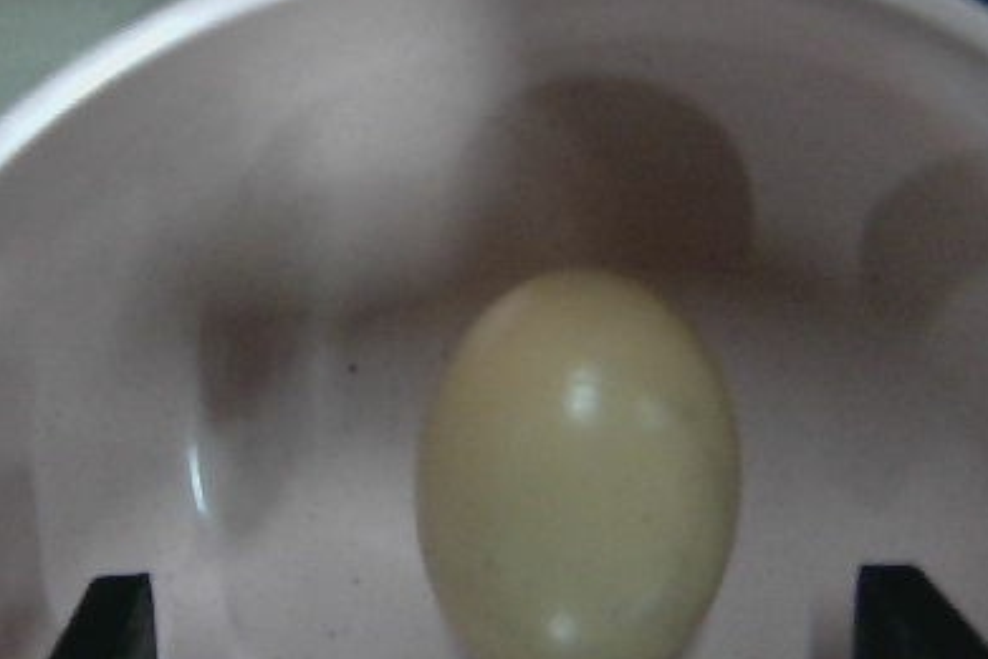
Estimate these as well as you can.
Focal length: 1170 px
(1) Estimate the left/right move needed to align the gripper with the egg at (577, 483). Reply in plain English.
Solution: Should be 0.9 centimeters right.
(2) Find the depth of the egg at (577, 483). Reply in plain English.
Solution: Somewhere near 14.5 centimeters.
